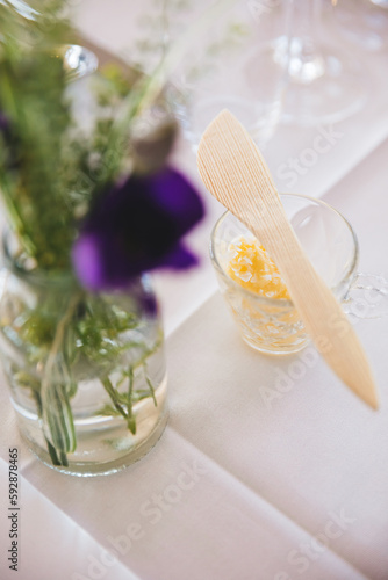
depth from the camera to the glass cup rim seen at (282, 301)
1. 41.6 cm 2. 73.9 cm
1
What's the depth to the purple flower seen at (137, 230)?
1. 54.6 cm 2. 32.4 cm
2
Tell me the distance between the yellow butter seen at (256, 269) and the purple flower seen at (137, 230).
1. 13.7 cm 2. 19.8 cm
1
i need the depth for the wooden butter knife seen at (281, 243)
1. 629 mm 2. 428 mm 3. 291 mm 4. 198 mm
2
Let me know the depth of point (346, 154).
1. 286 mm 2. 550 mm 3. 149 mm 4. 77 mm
2
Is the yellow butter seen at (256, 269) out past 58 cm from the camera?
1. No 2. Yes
1
